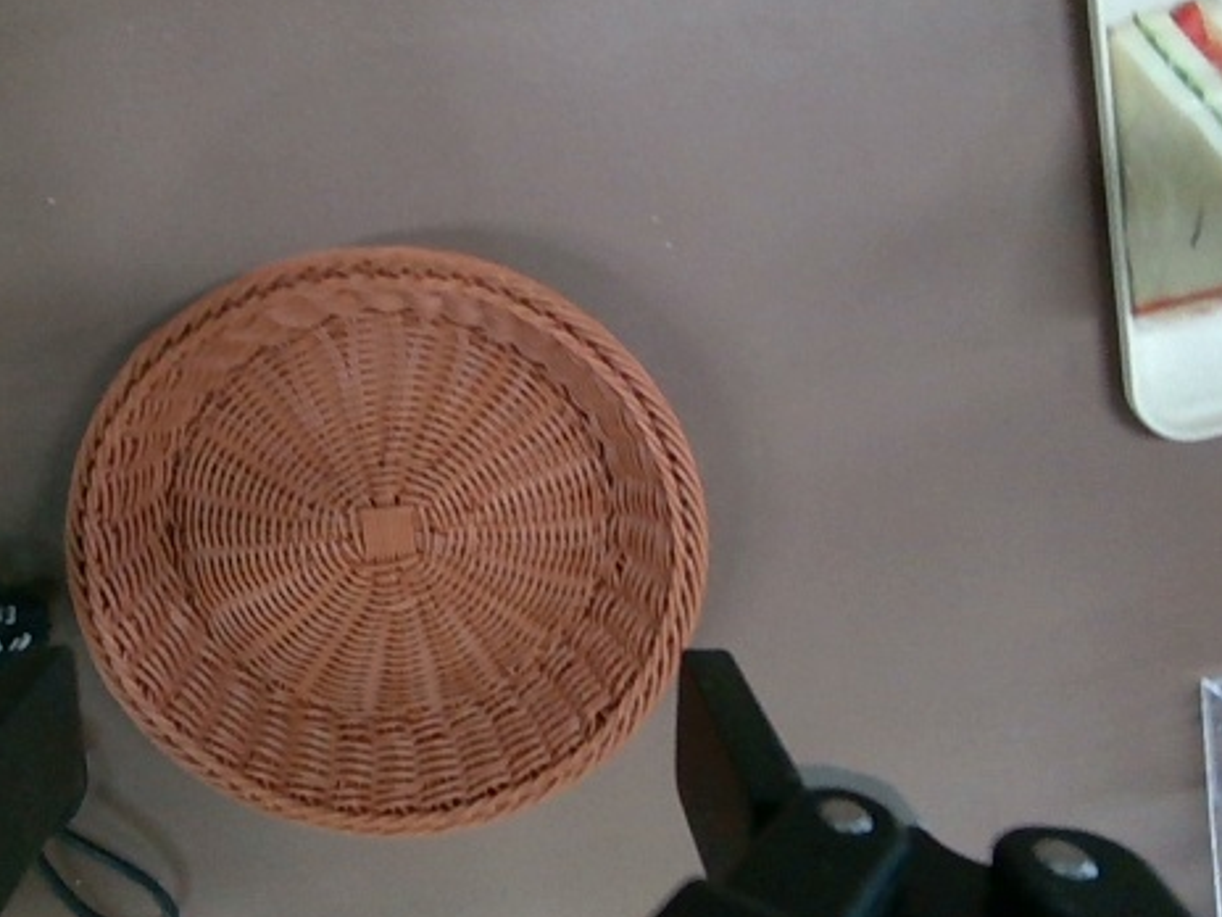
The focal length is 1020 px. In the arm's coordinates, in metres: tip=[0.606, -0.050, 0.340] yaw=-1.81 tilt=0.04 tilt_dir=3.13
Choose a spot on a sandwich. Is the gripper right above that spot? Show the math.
Sandwich: pixel (1204, 164)
Going straight down, the gripper lands at: (425, 309)
Error right in the image ≈ 0.335 m
Error up in the image ≈ 0.062 m
Image right, in the arm's axes = (cos(yaw), sin(yaw)) = (cos(-1.81), sin(-1.81)) = (-0.237, -0.972)
Image up, in the arm's axes = (-sin(yaw), cos(yaw)) = (0.972, -0.237)
Move = error right × image right + error up × image up = 0.335 × (-0.237, -0.972) + 0.062 × (0.972, -0.237) = (-0.019, -0.340) m
Goal = tip + move = (0.606, -0.050) + (-0.019, -0.340) = (0.587, -0.390) m
Length of the move = √((-0.019)² + (-0.340)²) = 0.341 m
Lined up (within 0.02 m)? 0.341 ≥ 0.02, so no
